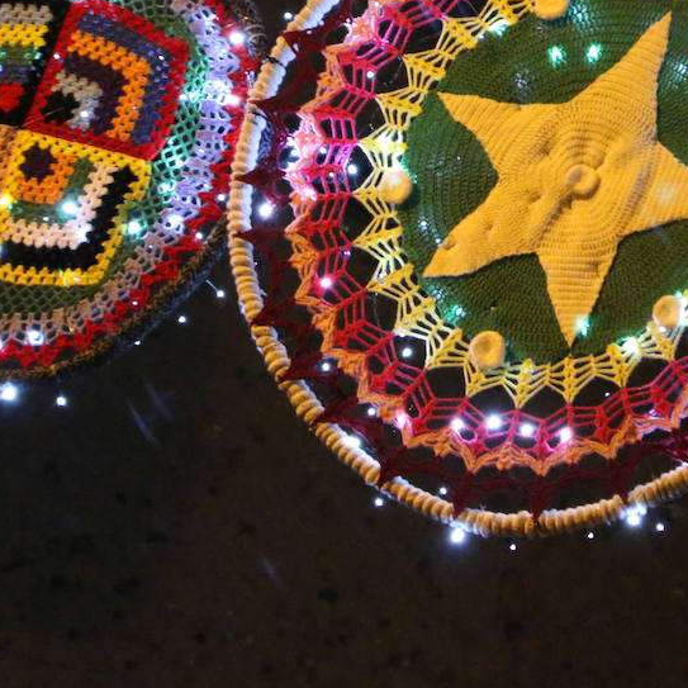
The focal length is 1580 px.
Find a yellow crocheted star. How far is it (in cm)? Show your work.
Position in the image: (577, 183)
Endpoints: (433, 276), (670, 18)
Size in pixels = sqrt((670 - 433)^2 + (276 - 18)^2) = 350 px
Actual size: about 36.6 cm
Distance = focal length * actual size / size in pixels = 1580 * 36.6 / 350 = 165.2 cm
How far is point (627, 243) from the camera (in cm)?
163.5
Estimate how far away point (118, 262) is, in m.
1.751
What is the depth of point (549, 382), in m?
1.656
